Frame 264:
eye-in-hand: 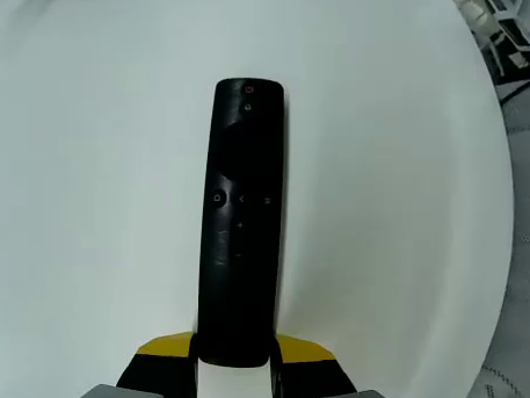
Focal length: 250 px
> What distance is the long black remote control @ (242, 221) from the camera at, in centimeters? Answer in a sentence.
The camera sees the long black remote control @ (242, 221) at a depth of 11 cm.
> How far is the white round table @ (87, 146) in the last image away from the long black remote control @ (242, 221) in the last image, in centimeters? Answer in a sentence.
The long black remote control @ (242, 221) in the last image lies at a distance from the white round table @ (87, 146) in the last image of about 11 cm.
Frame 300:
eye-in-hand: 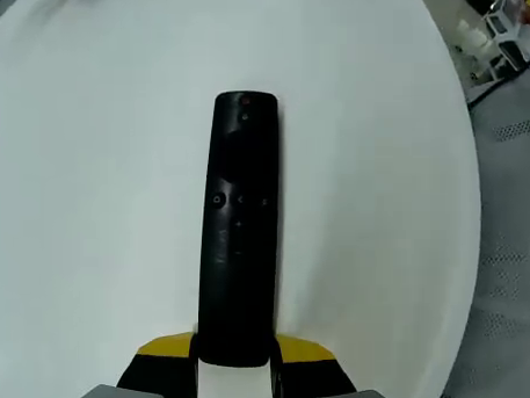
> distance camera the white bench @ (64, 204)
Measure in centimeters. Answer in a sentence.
From the lens, the white bench @ (64, 204) is about 12 cm away.
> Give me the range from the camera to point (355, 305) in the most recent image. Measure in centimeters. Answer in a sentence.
Point (355, 305) in the most recent image appears at a camera distance of 12 cm.
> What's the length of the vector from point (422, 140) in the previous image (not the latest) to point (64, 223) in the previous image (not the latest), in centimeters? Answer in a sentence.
Between point (422, 140) in the previous image (not the latest) and point (64, 223) in the previous image (not the latest), the distance is 24 cm.
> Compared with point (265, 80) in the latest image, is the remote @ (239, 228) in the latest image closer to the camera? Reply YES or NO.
YES
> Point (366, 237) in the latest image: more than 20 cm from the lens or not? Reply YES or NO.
NO
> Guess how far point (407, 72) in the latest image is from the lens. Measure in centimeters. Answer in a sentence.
Point (407, 72) in the latest image lies at roughly 17 cm from the camera.
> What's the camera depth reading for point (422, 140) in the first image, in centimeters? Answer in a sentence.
The depth of point (422, 140) in the first image is 14 cm.
